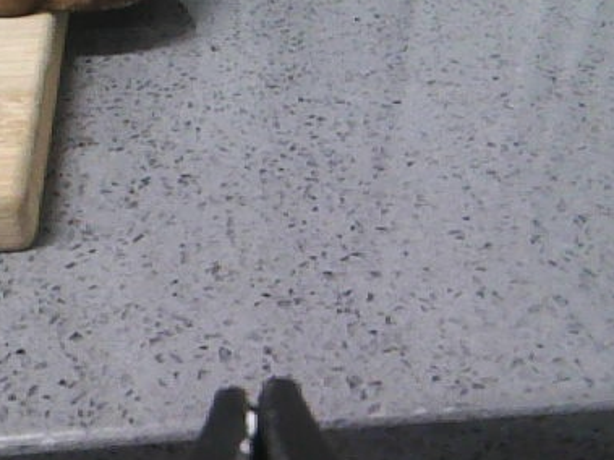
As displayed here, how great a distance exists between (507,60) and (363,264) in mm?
110

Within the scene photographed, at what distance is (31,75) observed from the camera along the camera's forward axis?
0.21m

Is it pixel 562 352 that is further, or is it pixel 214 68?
pixel 214 68

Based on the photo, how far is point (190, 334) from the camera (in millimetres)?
168

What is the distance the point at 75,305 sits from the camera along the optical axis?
172mm

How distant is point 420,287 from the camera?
0.597ft

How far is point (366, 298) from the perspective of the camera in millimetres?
178

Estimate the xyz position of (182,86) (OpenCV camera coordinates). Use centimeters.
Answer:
(-3.8, -4.4, 24.2)

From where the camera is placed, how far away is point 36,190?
190 mm

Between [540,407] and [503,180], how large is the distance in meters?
0.07

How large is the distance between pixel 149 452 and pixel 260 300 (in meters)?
0.04

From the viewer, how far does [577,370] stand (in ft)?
0.55

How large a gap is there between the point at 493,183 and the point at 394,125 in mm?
35

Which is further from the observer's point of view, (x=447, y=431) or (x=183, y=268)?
(x=183, y=268)

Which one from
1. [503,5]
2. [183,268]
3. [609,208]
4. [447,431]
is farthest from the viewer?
[503,5]

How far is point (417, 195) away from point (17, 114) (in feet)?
0.34

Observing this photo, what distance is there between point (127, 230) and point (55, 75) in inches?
2.62

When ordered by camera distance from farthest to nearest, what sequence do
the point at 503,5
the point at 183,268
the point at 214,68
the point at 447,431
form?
the point at 503,5
the point at 214,68
the point at 183,268
the point at 447,431

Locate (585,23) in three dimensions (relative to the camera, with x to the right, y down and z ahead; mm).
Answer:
(95, -71, 283)

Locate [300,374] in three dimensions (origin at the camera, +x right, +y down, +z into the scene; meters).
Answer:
(-0.001, 0.029, 0.161)

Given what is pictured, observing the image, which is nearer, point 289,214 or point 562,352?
point 562,352

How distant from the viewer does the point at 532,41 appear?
0.27m

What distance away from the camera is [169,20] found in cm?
27.4
